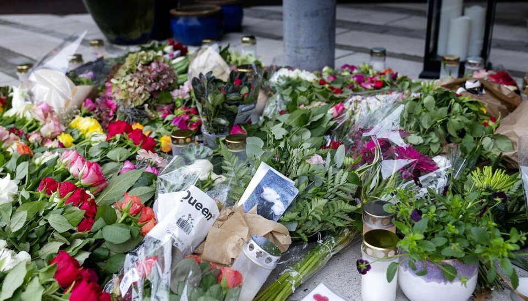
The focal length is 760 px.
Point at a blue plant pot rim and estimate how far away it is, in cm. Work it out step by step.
Position in the image: (196, 10)
Endpoints: (170, 12), (221, 9)
Span in the image = sqrt((221 - 170)^2 + (12 - 9)^2) = 51 px
Actual span ≈ 23.2 cm
Depth = focal length * actual span / span in the image = 760 * 23.2 / 51 = 345.7 cm
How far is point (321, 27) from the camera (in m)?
2.512
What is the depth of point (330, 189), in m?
1.658
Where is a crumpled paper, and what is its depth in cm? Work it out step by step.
Position in the image: (238, 234)
Endpoints: (196, 250), (281, 224)
Span in the image = sqrt((281 - 196)^2 + (250 - 224)^2) = 89 px
Actual span ≈ 18.8 cm
Depth = focal length * actual span / span in the image = 760 * 18.8 / 89 = 160.5 cm
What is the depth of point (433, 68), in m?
2.810
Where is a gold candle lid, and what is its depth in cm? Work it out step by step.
Position in the image: (380, 243)
Endpoints: (363, 243), (397, 243)
Span in the image = 397 - 363 = 34 px
Actual span ≈ 6.9 cm
Depth = focal length * actual span / span in the image = 760 * 6.9 / 34 = 154.2 cm
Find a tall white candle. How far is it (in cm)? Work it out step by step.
Position in the image: (476, 29)
Endpoints: (475, 56), (476, 5)
Span in the image = sqrt((476 - 475)^2 + (56 - 5)^2) = 51 px
Actual span ≈ 18.7 cm
Depth = focal length * actual span / span in the image = 760 * 18.7 / 51 = 278.7 cm
